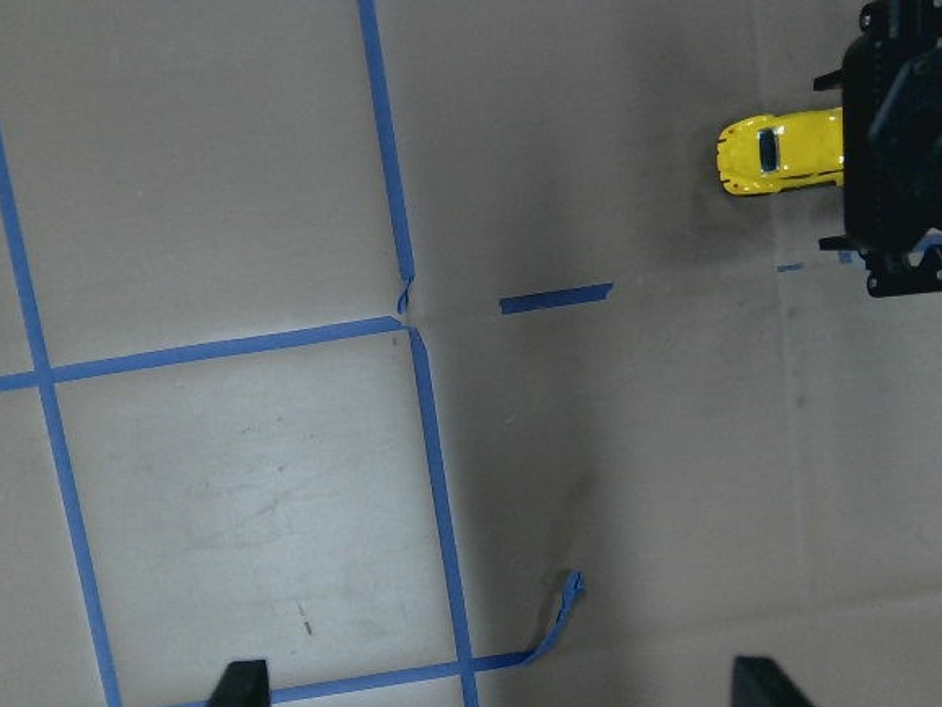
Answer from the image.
Work out how much the end effector should move sideways and vertically to point at the yellow beetle car. Answer: 18.0 cm to the right, 16.9 cm up
What's the approach distance from the fingertips to the yellow beetle car? Answer: ~30.6 cm
